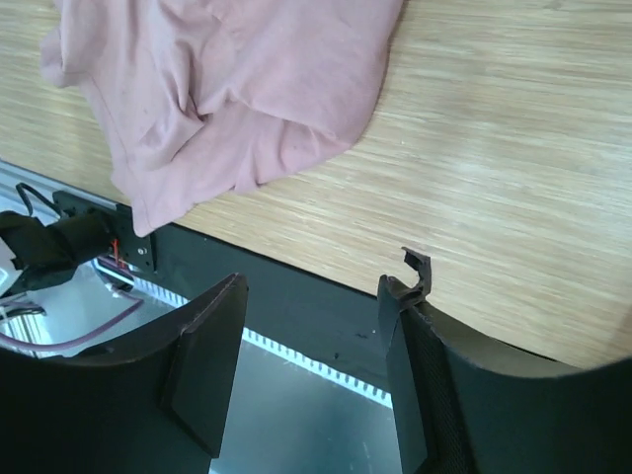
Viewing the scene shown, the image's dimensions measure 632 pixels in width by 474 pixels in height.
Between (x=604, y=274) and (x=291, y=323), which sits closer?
(x=604, y=274)

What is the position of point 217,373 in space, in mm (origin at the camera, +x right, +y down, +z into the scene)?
(-28, 39, 110)

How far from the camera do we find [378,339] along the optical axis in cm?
38.5

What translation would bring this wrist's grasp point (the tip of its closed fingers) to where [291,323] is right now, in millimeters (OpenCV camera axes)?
(-26, 79, 284)

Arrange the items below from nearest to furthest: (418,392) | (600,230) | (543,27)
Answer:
(418,392) < (543,27) < (600,230)

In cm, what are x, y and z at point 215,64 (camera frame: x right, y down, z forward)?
(-9.4, -15.8, 35.4)

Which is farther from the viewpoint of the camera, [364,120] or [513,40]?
[364,120]

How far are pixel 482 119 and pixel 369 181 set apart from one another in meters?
0.098

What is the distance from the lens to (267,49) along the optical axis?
32.5 centimetres

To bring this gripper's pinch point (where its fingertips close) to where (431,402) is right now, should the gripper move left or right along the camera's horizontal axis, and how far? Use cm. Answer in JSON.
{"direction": "right", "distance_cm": 2.7}

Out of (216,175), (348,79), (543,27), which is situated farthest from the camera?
(216,175)

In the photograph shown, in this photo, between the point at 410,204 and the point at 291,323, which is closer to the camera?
the point at 410,204

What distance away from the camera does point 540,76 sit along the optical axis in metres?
0.245

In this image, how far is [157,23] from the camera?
366 mm

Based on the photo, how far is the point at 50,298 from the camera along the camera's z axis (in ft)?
2.342

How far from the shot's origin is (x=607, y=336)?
0.938 feet

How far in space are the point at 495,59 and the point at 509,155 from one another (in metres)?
0.065

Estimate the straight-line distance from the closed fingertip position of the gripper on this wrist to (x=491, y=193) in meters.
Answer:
0.196

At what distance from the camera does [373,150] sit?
31.6 centimetres

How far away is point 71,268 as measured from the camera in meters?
0.462

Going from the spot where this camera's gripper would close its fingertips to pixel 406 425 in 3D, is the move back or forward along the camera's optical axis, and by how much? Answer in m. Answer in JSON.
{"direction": "back", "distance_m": 0.045}

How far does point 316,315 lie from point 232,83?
0.243 meters

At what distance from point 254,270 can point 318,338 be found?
4.05 inches

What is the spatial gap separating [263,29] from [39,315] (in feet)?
2.487

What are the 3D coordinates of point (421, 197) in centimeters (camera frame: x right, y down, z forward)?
(8.4, -3.2, 31.2)

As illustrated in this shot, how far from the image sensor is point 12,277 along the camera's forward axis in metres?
0.392

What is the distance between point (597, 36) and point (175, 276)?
0.476 m
